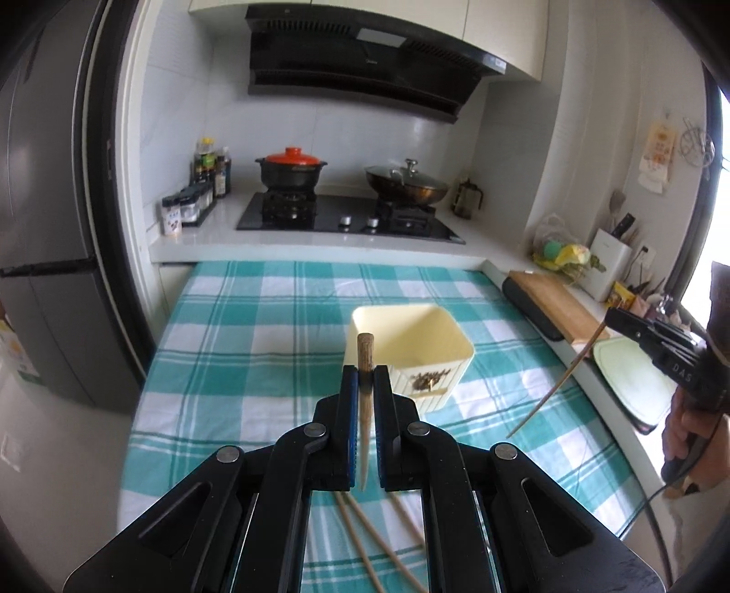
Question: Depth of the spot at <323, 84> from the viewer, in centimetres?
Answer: 84.3 centimetres

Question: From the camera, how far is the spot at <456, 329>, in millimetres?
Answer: 422 millimetres

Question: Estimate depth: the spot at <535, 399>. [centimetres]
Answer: 47.1 centimetres

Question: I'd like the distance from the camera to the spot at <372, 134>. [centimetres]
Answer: 109.3 centimetres

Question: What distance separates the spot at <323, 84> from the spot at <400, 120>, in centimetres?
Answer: 39.4 centimetres

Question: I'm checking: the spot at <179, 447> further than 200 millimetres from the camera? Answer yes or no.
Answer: Yes

